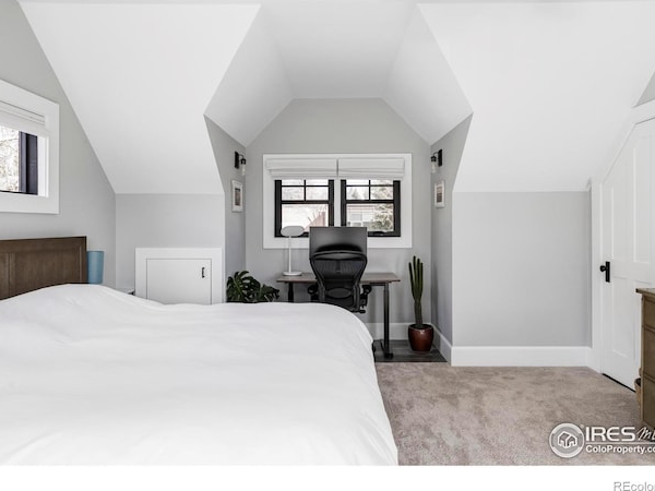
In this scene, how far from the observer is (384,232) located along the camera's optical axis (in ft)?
15.4

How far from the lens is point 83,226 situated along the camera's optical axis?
3.20 m

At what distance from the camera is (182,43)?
9.15ft

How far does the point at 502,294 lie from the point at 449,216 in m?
0.86

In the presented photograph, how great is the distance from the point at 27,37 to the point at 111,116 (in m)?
0.67

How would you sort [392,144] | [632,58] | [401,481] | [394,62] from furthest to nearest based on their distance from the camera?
[392,144]
[394,62]
[632,58]
[401,481]

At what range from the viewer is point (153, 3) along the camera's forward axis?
262 centimetres

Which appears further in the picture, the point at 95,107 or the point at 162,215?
the point at 162,215

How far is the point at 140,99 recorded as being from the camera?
3.09m

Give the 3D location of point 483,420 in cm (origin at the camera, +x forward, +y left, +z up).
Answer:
(258, -99, -111)

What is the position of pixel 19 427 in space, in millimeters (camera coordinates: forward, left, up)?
(1053, 787, -464)

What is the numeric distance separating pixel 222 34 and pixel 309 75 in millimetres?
1322

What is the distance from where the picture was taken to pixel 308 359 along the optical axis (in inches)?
61.0

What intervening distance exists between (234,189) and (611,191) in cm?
334

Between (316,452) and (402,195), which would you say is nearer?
(316,452)

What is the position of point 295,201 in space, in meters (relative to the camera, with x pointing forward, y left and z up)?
(4.72, 0.37, 0.51)

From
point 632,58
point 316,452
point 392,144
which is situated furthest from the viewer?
point 392,144

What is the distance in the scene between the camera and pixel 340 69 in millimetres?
3784

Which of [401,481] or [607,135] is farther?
[607,135]

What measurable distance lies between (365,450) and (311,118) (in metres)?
4.06

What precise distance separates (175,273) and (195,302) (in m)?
0.33

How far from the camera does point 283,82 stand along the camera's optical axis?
4008mm

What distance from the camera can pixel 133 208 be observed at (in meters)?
3.73
